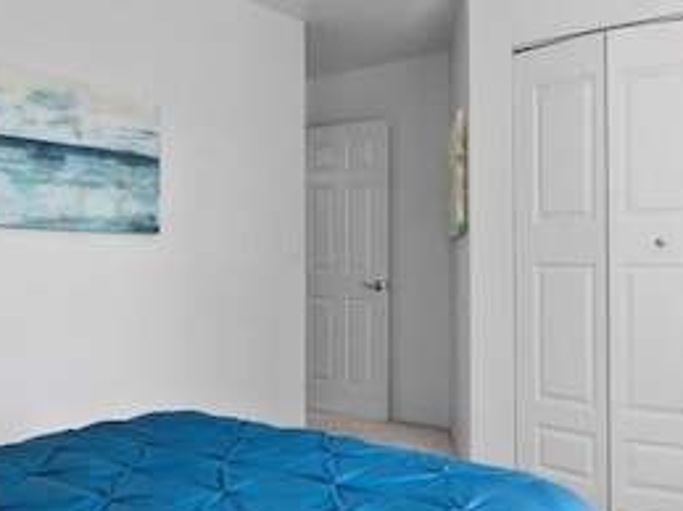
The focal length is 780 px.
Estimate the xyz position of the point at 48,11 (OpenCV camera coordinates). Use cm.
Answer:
(-121, -102, 332)

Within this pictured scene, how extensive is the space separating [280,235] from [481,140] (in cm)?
129

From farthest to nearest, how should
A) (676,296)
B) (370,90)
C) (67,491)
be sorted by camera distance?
1. (370,90)
2. (676,296)
3. (67,491)

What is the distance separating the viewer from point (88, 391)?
3.45 m

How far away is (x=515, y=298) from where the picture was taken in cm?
364

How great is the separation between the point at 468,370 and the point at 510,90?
4.49 ft

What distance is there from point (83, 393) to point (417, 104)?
2841 millimetres

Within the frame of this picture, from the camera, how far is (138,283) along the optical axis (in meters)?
3.67

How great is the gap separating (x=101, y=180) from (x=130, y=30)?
0.73 m

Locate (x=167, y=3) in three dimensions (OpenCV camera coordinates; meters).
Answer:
(-0.83, -1.21, 3.80)

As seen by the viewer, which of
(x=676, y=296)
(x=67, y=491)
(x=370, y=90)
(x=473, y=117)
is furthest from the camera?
(x=370, y=90)

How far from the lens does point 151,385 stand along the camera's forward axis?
371 centimetres

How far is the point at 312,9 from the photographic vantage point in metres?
4.32

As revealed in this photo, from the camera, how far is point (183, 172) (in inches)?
153

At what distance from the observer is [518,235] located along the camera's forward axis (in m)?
3.63

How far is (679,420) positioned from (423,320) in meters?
2.18

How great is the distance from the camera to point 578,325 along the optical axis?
11.2 ft

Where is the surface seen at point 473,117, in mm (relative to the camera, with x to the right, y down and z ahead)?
(647, -673, 3750)

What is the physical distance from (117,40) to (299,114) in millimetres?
1224

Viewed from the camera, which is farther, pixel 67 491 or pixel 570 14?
pixel 570 14

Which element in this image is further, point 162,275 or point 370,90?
point 370,90

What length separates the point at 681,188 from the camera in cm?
310

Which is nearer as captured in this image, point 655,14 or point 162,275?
point 655,14
